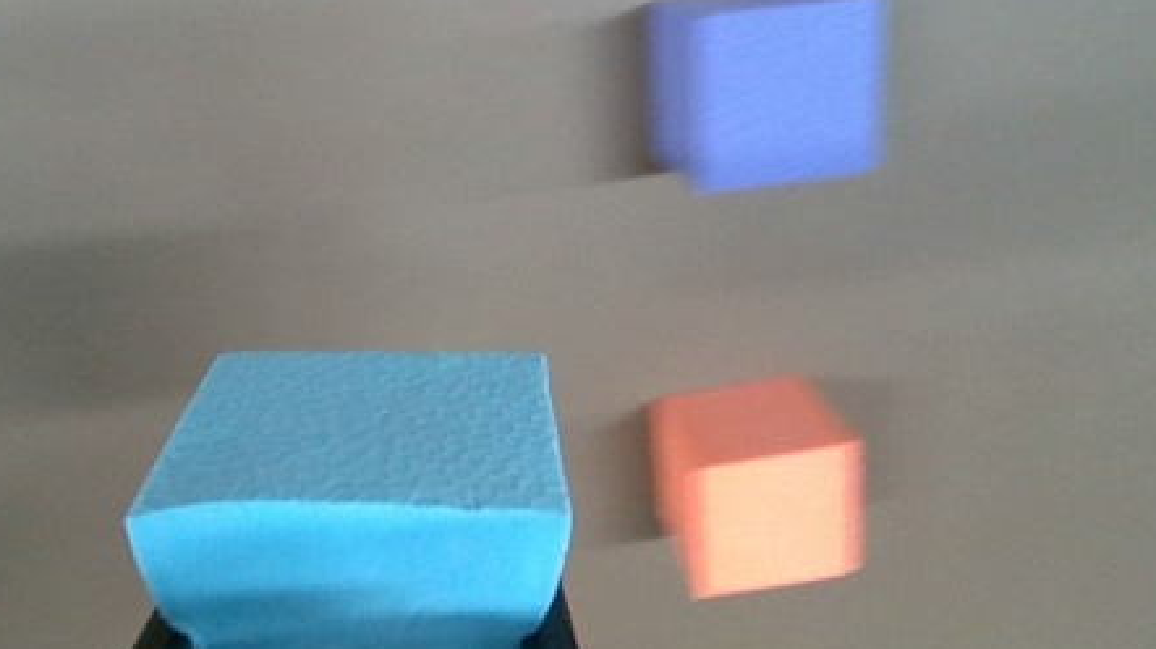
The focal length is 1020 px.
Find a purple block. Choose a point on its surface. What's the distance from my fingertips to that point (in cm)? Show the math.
Where the fingertips would meet: at (366, 618), depth ≈ 16.4 cm
Purple block: at (772, 87), depth ≈ 33.1 cm
Forward = object depth - fingertip depth = 33.1 - 16.4 = 16.7 cm
Right of the fingertips ≈ 12.2 cm
Down from the fingertips ≈ -11.3 cm
Straight-line distance = √(forward² + right² + down²) = √(16.7² + 12.2² + (-11.3)²) = 23.6 cm
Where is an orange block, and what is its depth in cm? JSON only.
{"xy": [759, 485], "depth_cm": 38.7}
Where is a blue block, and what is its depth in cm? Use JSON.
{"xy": [354, 600], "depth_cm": 14.7}
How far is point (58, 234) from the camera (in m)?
0.399
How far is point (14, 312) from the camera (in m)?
0.409
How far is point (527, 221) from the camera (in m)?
0.404
